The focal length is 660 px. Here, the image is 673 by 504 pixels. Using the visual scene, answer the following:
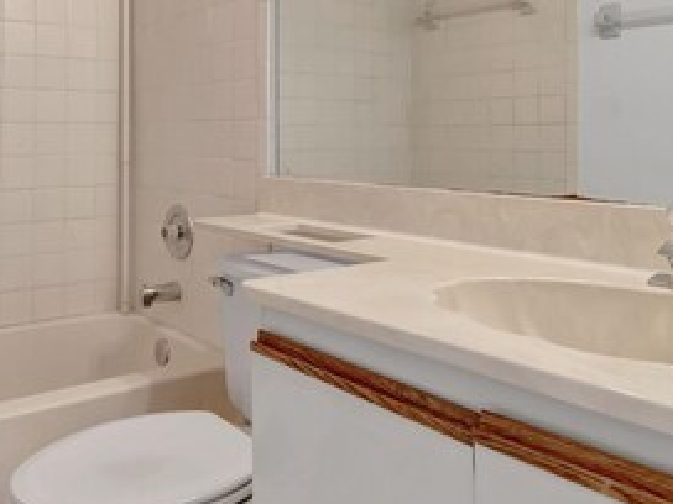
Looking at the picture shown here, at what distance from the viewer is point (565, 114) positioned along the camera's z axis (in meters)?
1.21

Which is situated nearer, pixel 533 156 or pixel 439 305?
pixel 439 305

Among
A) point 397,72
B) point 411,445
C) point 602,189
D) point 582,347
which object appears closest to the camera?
point 411,445

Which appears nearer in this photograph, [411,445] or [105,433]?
[411,445]

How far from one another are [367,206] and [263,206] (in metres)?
0.35

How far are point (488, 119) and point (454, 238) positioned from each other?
24cm

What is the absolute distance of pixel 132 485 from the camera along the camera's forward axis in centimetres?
113

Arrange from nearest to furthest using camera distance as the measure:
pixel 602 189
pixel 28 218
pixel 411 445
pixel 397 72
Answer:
pixel 411 445 → pixel 602 189 → pixel 397 72 → pixel 28 218

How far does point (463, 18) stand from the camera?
4.41ft

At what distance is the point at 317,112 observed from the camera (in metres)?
1.62

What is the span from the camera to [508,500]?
62 cm

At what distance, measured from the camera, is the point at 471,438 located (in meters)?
0.66

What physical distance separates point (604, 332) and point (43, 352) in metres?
1.73

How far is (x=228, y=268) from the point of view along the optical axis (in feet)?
4.59

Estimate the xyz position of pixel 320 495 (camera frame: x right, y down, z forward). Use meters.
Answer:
(-0.03, 0.27, 0.81)

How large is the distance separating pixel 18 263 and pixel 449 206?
1.44 m

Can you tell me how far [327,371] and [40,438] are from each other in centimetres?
101

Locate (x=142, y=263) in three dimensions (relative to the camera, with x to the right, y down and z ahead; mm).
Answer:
(-678, 37, 2239)

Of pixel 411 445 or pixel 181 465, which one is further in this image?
pixel 181 465

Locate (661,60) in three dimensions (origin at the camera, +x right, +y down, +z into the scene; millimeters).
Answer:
(484, -301, 1085)

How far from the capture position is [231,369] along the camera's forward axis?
146 cm

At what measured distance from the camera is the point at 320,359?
797mm

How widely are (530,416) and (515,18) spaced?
0.86 m
